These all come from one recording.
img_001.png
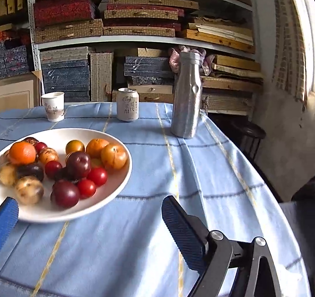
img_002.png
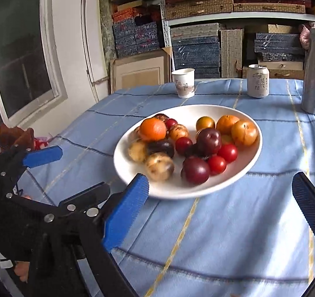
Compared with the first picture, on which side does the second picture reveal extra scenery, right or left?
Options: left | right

left

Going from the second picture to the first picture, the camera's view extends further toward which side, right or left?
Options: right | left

right

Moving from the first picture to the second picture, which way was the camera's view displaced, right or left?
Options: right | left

left

